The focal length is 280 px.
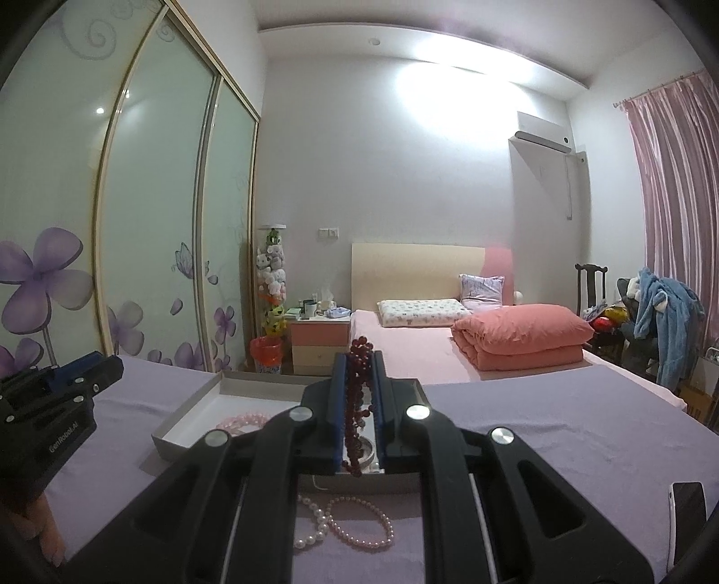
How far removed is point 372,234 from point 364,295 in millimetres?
510

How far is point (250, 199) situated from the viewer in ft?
7.056

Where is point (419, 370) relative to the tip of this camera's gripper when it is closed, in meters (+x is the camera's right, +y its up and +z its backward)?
(0.272, -0.312, -1.072)

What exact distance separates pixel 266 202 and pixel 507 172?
2252mm

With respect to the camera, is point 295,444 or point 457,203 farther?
point 457,203

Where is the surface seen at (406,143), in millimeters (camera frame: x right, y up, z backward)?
(418, 1326, -2162)

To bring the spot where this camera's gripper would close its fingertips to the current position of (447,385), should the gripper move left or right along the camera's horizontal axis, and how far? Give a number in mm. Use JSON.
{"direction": "right", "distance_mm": 153}

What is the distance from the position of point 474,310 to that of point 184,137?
225.2 centimetres

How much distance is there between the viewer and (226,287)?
1816mm

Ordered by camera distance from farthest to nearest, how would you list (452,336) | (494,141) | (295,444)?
1. (494,141)
2. (452,336)
3. (295,444)

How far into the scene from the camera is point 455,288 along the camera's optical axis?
223.6 cm

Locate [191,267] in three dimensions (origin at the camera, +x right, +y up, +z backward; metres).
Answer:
(-0.966, 0.150, -1.375)

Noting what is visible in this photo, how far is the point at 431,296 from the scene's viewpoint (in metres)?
2.244

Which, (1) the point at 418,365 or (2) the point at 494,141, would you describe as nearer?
(1) the point at 418,365

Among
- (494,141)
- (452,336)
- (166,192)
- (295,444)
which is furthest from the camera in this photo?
(494,141)

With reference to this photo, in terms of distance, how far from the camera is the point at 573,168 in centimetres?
216.3

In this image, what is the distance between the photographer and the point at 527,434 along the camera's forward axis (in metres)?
0.280

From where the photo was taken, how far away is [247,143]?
195.3cm

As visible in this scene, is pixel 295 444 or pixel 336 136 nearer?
pixel 295 444

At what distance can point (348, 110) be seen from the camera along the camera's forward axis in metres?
2.116

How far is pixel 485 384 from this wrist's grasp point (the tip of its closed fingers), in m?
0.408

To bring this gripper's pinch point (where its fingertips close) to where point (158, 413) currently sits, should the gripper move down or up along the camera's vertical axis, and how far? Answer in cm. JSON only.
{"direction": "down", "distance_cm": 14.2}

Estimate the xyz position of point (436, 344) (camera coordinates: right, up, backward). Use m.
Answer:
(0.438, -0.291, -1.513)

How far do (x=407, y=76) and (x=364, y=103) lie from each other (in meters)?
0.575

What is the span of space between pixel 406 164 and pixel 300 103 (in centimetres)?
116.9

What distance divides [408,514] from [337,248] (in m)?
2.185

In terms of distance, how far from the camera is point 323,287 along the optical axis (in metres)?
2.319
